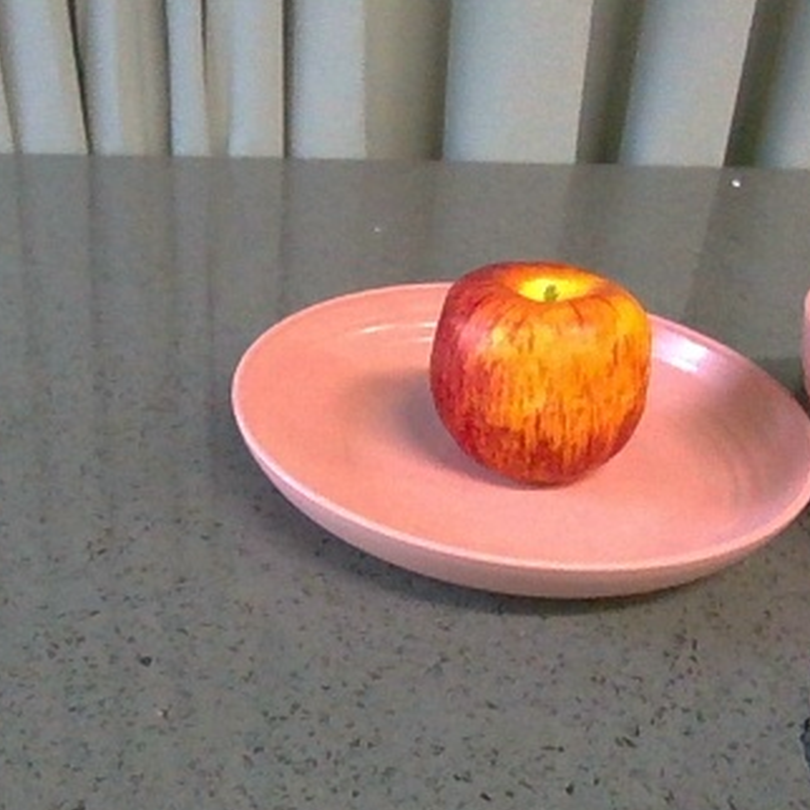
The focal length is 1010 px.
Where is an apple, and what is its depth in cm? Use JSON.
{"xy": [539, 371], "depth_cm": 30.2}
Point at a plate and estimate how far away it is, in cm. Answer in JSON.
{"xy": [345, 443], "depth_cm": 35.9}
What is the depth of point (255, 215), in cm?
60.5
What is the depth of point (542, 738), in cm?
24.6
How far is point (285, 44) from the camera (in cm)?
69.2
